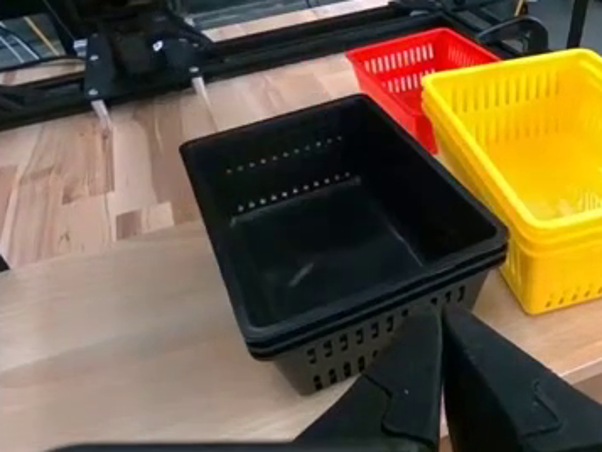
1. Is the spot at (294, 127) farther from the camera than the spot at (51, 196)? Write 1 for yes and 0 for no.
0
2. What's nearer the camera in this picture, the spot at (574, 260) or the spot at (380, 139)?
Of the spot at (574, 260) and the spot at (380, 139), the lower depth value goes to the spot at (574, 260).
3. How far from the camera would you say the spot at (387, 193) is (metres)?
Judging by eye, the spot at (387, 193) is 0.345m from the camera.
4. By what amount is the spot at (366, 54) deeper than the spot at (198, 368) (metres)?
The range offset of the spot at (366, 54) beyond the spot at (198, 368) is 0.246m.
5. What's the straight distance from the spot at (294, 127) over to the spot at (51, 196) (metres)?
From the spot at (294, 127) to the spot at (51, 196) it is 0.272m.
